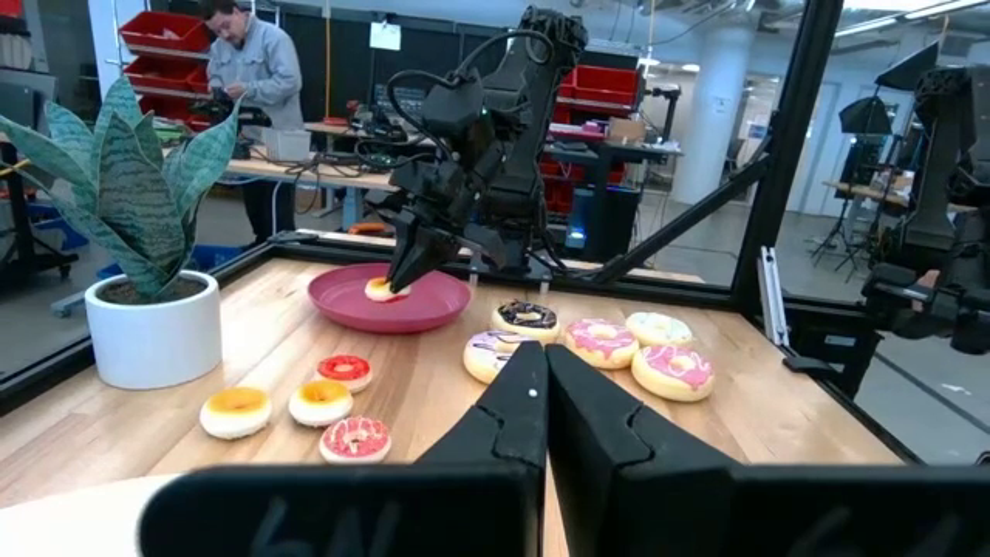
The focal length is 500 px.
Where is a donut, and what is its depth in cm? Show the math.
Location: (672, 370)
Edges: (633, 374), (713, 374)
Apparent span = 713 - 633 = 80 px
Actual span ≈ 7.8 cm
Depth = focal length * actual span / apparent span = 500 * 7.8 / 80 = 48.8 cm
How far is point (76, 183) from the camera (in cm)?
34.5
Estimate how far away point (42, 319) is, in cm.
216.8
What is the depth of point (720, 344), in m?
0.638
